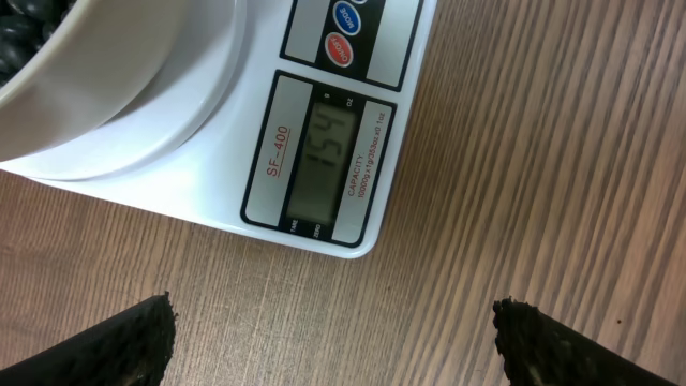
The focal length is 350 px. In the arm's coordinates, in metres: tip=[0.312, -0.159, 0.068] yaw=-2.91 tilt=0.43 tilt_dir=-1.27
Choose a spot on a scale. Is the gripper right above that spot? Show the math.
Scale: at (249, 149)
Spot straight below the gripper: (346, 264)
Offset right in the image ≈ -0.042 m
Offset up in the image ≈ 0.051 m
Image right, in the arm's axes = (cos(yaw), sin(yaw)) = (cos(-2.91), sin(-2.91)) = (-0.973, -0.230)
Image up, in the arm's axes = (-sin(yaw), cos(yaw)) = (0.230, -0.973)
Move = offset right * image right + offset up * image up = -0.042 * (-0.973, -0.230) + 0.051 * (0.230, -0.973) = (0.053, -0.040) m
Target = tip + move = (0.312, -0.159) + (0.053, -0.040) = (0.365, -0.199) m
Length of the move = sqrt(0.053^2 + (-0.040)^2) = 0.066 m
Lined up (within 0.02 m)? 0.066 >= 0.02, so no
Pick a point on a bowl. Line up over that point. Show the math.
Bowl: at (99, 60)
Spot straight below the gripper: (346, 264)
Offset right in the image ≈ -0.057 m
Offset up in the image ≈ 0.065 m
Image right, in the arm's axes = (cos(yaw), sin(yaw)) = (cos(-2.91), sin(-2.91)) = (-0.973, -0.230)
Image up, in the arm's axes = (-sin(yaw), cos(yaw)) = (0.230, -0.973)
Move = offset right * image right + offset up * image up = -0.057 * (-0.973, -0.230) + 0.065 * (0.230, -0.973) = (0.070, -0.050) m
Target = tip + move = (0.312, -0.159) + (0.070, -0.050) = (0.382, -0.209) m
Length of the move = sqrt(0.070^2 + (-0.050)^2) = 0.086 m
Lined up before the move (within 0.02 m)? 0.086 >= 0.02, so no
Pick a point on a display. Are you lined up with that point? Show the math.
Display: at (323, 164)
Spot straight below the gripper: (346, 264)
Offset right in the image ≈ -0.011 m
Offset up in the image ≈ 0.046 m
Image right, in the arm's axes = (cos(yaw), sin(yaw)) = (cos(-2.91), sin(-2.91)) = (-0.973, -0.230)
Image up, in the arm's axes = (-sin(yaw), cos(yaw)) = (0.230, -0.973)
Move = offset right * image right + offset up * image up = -0.011 * (-0.973, -0.230) + 0.046 * (0.230, -0.973) = (0.021, -0.042) m
Target = tip + move = (0.312, -0.159) + (0.021, -0.042) = (0.333, -0.201) m
Length of the move = sqrt(0.021^2 + (-0.042)^2) = 0.047 m
Lined up (within 0.02 m)? 0.047 >= 0.02, so no
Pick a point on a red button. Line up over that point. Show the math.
Red button: at (339, 48)
Spot straight below the gripper: (346, 264)
Offset right in the image ≈ -0.004 m
Offset up in the image ≈ 0.096 m
Image right, in the arm's axes = (cos(yaw), sin(yaw)) = (cos(-2.91), sin(-2.91)) = (-0.973, -0.230)
Image up, in the arm's axes = (-sin(yaw), cos(yaw)) = (0.230, -0.973)
Move = offset right * image right + offset up * image up = -0.004 * (-0.973, -0.230) + 0.096 * (0.230, -0.973) = (0.026, -0.092) m
Target = tip + move = (0.312, -0.159) + (0.026, -0.092) = (0.338, -0.251) m
Length of the move = sqrt(0.026^2 + (-0.092)^2) = 0.096 m
Lined up before the move (within 0.02 m)? 0.096 >= 0.02, so no
